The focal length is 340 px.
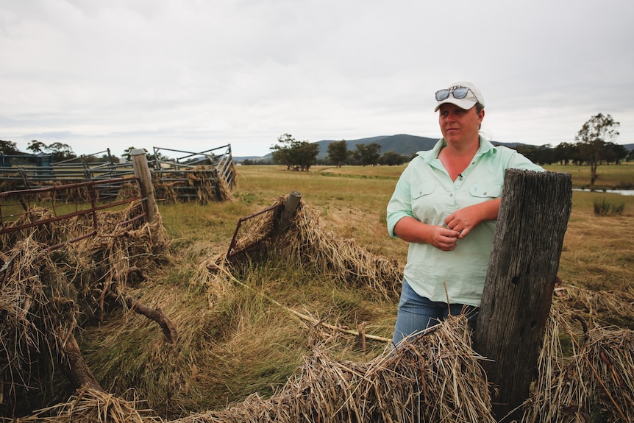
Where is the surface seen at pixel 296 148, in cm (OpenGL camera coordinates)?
(-448, 1384, -7456)

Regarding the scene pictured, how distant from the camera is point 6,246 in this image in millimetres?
3734

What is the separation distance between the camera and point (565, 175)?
1.45 meters

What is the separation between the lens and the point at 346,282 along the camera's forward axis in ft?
15.4

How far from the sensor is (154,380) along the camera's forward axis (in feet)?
8.93

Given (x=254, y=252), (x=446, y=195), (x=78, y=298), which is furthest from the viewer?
(x=254, y=252)

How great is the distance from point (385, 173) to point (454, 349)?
157ft

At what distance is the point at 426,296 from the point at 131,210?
15.8ft

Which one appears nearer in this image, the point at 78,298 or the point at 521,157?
the point at 521,157

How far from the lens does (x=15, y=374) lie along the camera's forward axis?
2125mm

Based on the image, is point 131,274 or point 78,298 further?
point 131,274

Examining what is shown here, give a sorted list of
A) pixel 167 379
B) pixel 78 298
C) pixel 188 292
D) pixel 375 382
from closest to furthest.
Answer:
pixel 375 382 → pixel 167 379 → pixel 78 298 → pixel 188 292

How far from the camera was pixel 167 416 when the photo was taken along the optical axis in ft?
8.14

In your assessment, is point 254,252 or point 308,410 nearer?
point 308,410

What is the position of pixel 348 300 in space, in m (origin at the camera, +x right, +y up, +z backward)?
(0.40, -1.11, -4.19)

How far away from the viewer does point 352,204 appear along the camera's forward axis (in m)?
14.2

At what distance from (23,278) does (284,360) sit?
1996mm

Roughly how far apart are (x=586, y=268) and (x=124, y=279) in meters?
7.69

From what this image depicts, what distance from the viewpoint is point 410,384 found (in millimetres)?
1496

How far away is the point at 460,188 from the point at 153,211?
4.85 m

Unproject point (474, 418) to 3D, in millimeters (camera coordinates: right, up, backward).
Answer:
(677, -892, -1453)

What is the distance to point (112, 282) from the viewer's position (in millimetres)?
3650

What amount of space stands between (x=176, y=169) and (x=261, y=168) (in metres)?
55.3
